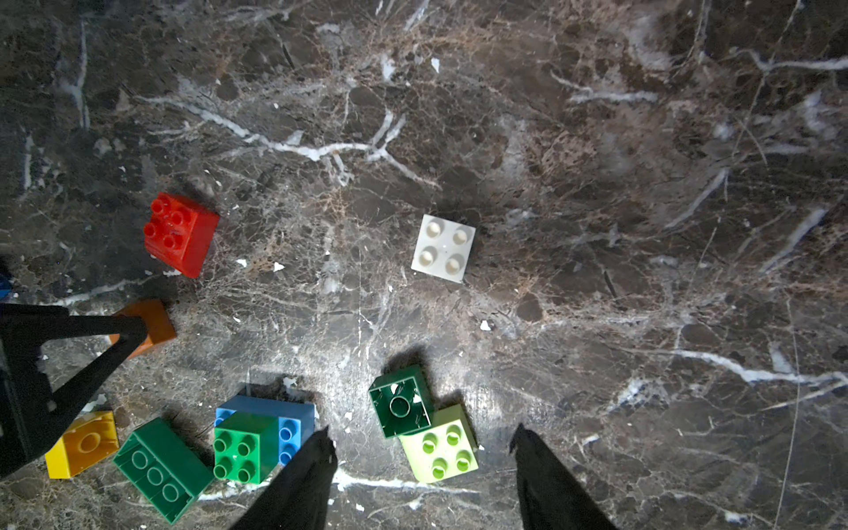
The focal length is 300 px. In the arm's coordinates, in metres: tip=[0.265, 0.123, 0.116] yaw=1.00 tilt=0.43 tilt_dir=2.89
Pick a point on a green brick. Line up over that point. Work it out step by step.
Green brick: at (440, 449)
Where the gripper would land: (444, 344)
Error right in the picture ≈ 0.000 m
Error up in the picture ≈ -0.058 m
Picture right, in the arm's axes = (cos(yaw), sin(yaw)) = (cos(1.00), sin(1.00)) = (0.540, 0.841)
Picture up, in the arm's axes = (-sin(yaw), cos(yaw)) = (-0.841, 0.540)
Move = error right × picture right + error up × picture up = 0.000 × (0.540, 0.841) + (-0.058) × (-0.841, 0.540) = (0.049, -0.031) m
Target = tip + move = (0.265, 0.123) + (0.049, -0.031) = (0.314, 0.092) m
Length of the move = √(0.049² + (-0.031)²) = 0.058 m
Lined up to begin with (within 0.02 m)? 0.058 ≥ 0.02, so no
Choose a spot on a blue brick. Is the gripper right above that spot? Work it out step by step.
Blue brick: at (296, 414)
Where the gripper would land: (444, 344)
Error right in the picture ≈ -0.100 m
Error up in the picture ≈ -0.048 m
Picture right, in the arm's axes = (cos(yaw), sin(yaw)) = (cos(1.00), sin(1.00)) = (0.540, 0.841)
Picture up, in the arm's axes = (-sin(yaw), cos(yaw)) = (-0.841, 0.540)
Move = error right × picture right + error up × picture up = -0.100 × (0.540, 0.841) + (-0.048) × (-0.841, 0.540) = (-0.014, -0.110) m
Target = tip + move = (0.265, 0.123) + (-0.014, -0.110) = (0.251, 0.013) m
Length of the move = √((-0.014)² + (-0.110)²) = 0.111 m
Lined up (within 0.02 m)? 0.111 ≥ 0.02, so no
